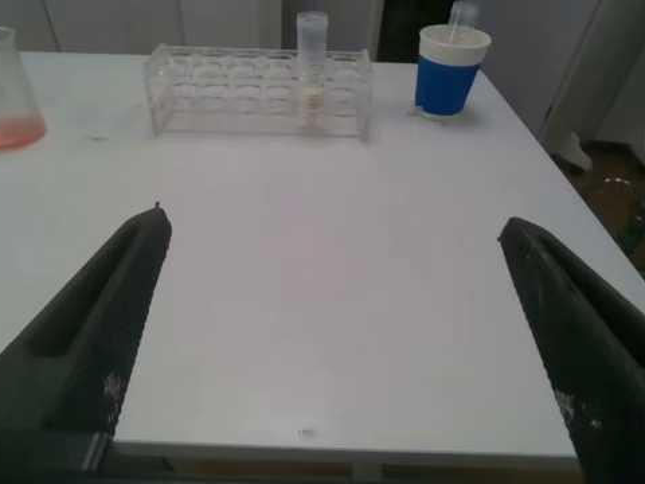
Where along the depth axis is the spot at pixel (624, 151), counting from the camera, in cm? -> The camera is 188.7 centimetres from the spot at pixel (624, 151).
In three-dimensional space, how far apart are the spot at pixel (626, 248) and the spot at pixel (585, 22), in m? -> Roughly 0.750 metres.
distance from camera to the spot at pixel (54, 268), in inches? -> The depth is 12.6 inches.
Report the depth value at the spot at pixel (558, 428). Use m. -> Roughly 0.253 metres from the viewpoint.
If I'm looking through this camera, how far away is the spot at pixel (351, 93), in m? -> Its depth is about 0.474 metres.
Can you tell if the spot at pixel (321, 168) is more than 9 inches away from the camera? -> Yes
